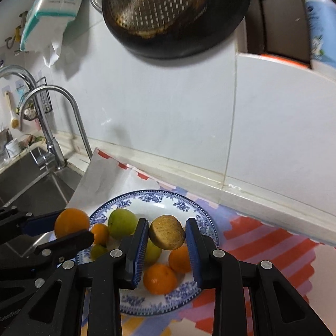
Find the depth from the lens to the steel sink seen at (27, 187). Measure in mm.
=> around 399 mm
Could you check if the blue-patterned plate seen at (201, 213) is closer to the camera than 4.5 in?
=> no
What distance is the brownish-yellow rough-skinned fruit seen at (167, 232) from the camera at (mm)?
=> around 115 mm
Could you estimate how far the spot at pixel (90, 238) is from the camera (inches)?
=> around 4.9 in
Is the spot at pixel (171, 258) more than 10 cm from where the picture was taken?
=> yes
